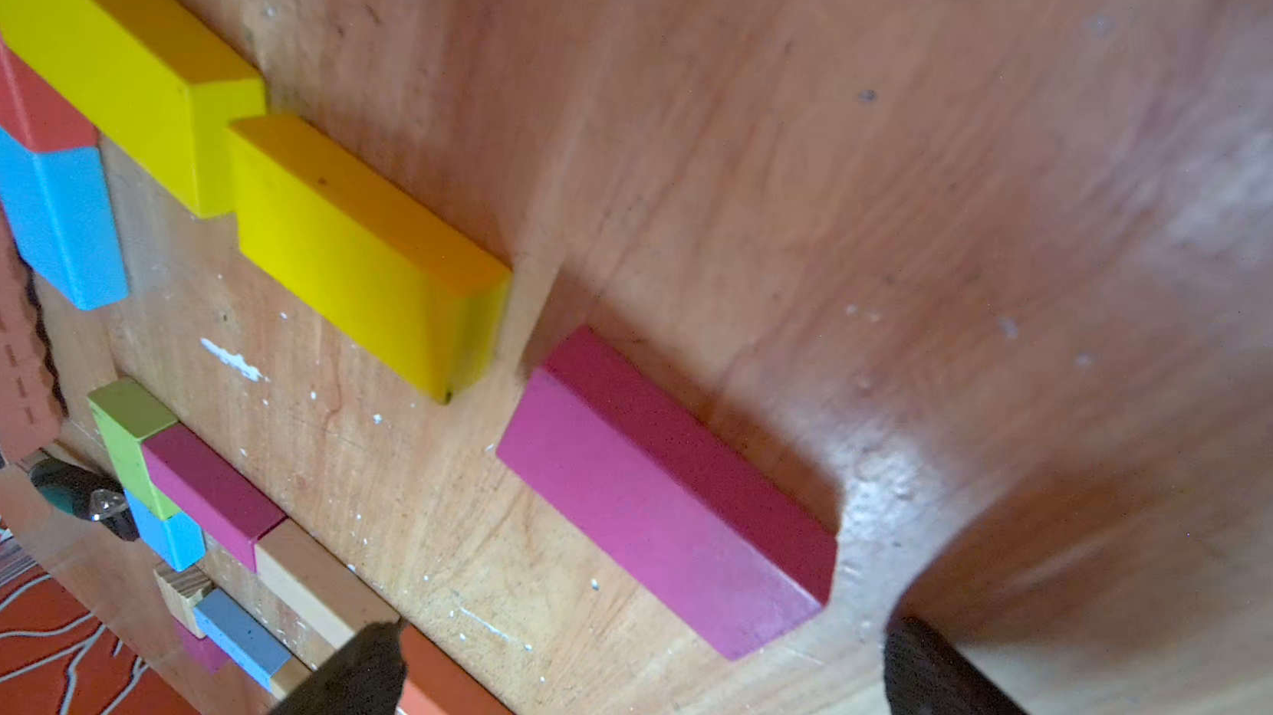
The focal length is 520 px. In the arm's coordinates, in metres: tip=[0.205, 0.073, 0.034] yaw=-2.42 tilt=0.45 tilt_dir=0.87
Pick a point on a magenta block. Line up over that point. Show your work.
Magenta block: at (668, 494)
Spot straight below the gripper: (667, 612)
Gap right in the picture ≈ 0.000 m
Gap up in the picture ≈ 0.028 m
Picture right, in the arm's axes = (cos(yaw), sin(yaw)) = (cos(-2.42), sin(-2.42)) = (-0.751, -0.661)
Picture up, in the arm's axes = (-sin(yaw), cos(yaw)) = (0.661, -0.751)
Move = gap right × picture right + gap up × picture up = 0.000 × (-0.751, -0.661) + 0.028 × (0.661, -0.751) = (0.019, -0.021) m
Goal = tip + move = (0.205, 0.073) + (0.019, -0.021) = (0.224, 0.052) m
Length of the move = √(0.019² + (-0.021)²) = 0.028 m
Lined up to begin with (within 0.02 m)? 0.028 ≥ 0.02, so no
